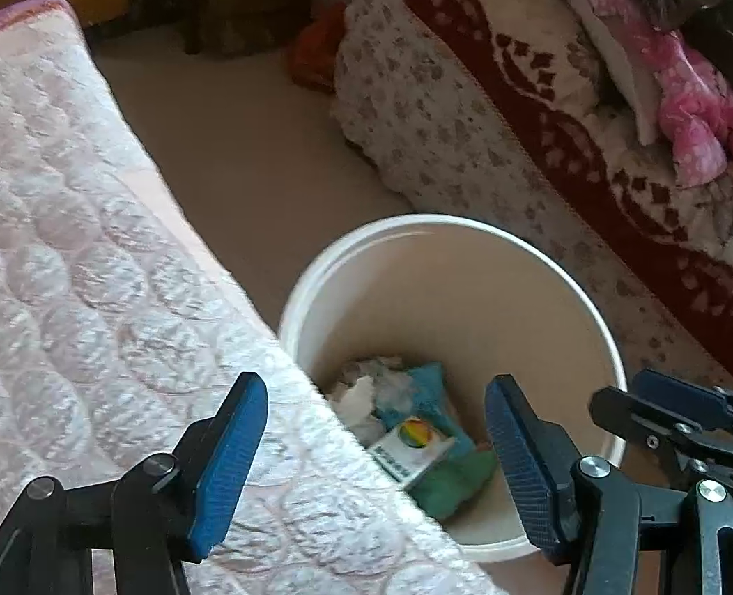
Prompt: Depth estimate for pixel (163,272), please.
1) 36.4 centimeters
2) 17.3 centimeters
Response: 2

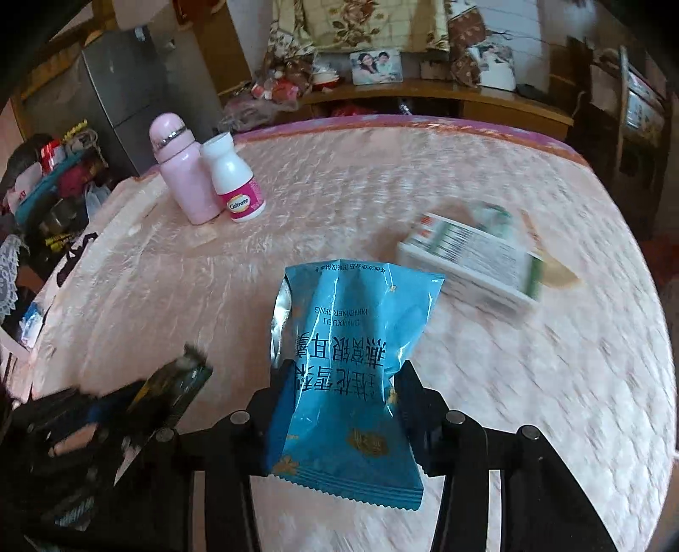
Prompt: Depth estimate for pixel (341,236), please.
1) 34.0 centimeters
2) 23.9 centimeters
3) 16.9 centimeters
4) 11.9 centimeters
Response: 2

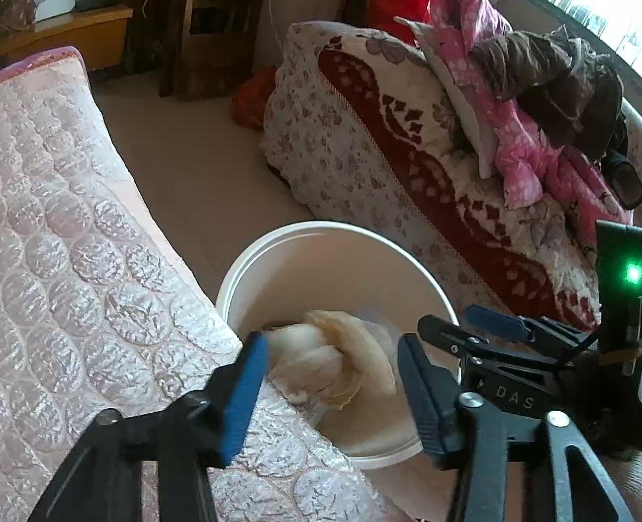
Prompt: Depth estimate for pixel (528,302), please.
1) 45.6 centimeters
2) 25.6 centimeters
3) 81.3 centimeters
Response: 1

